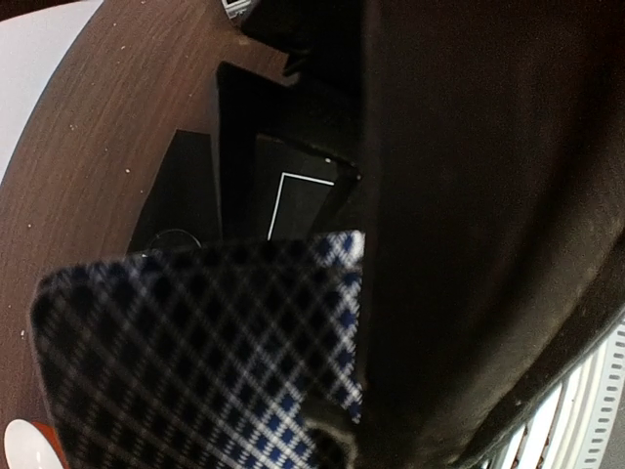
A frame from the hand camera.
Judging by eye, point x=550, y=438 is 21.7 cm from the camera.
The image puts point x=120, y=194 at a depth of 30.2 cm.
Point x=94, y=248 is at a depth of 29.2 cm.
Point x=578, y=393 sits 22.1 cm from the camera.
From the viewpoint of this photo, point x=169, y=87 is 32.7 cm away.
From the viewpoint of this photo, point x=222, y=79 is 7.8 cm away.
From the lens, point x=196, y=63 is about 33.1 cm away.
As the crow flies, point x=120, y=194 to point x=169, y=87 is 13.8 cm.
